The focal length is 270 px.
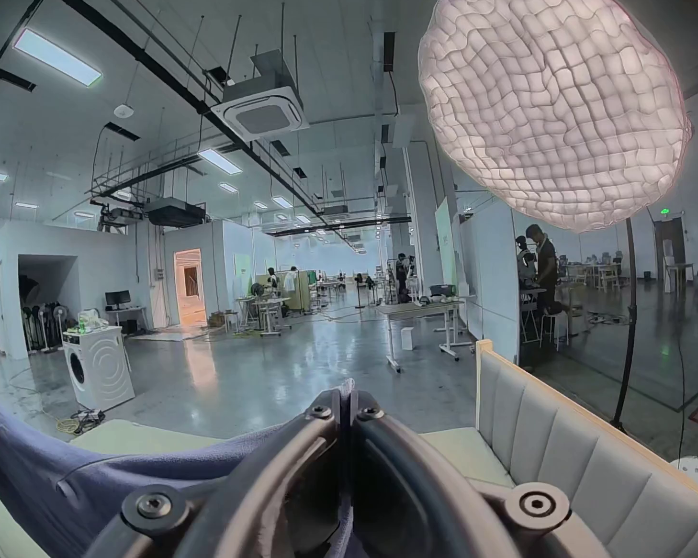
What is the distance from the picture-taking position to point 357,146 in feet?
23.780

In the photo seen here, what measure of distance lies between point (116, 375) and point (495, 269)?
434.4 cm

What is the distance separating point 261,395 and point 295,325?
152.58 inches

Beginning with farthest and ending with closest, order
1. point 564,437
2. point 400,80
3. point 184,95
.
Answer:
point 400,80, point 184,95, point 564,437

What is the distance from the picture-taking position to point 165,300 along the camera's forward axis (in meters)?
6.783

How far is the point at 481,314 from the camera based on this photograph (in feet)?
11.106

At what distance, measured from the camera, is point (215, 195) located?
7.111m

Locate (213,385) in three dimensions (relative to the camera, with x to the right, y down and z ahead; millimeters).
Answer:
(-1677, 1321, 2937)

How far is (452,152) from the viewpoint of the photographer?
903mm

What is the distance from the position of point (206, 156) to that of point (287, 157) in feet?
12.829

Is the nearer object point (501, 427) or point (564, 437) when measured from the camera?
point (564, 437)

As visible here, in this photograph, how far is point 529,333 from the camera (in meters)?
3.395

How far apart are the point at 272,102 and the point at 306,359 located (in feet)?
11.417

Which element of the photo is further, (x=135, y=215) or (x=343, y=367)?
(x=135, y=215)

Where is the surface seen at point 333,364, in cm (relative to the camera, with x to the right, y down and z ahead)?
(-20.6, 114.7, 351.3)

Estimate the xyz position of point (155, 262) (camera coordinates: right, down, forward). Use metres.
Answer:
(-5.528, -0.469, 6.497)

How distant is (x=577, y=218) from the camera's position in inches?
26.29

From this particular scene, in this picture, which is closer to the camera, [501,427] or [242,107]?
[501,427]

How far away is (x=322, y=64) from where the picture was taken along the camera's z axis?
4120 mm

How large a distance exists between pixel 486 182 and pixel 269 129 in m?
3.319

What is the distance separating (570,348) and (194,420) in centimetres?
448.8

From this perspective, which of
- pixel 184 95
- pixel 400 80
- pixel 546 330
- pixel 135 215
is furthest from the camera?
pixel 135 215

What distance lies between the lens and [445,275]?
13.780ft
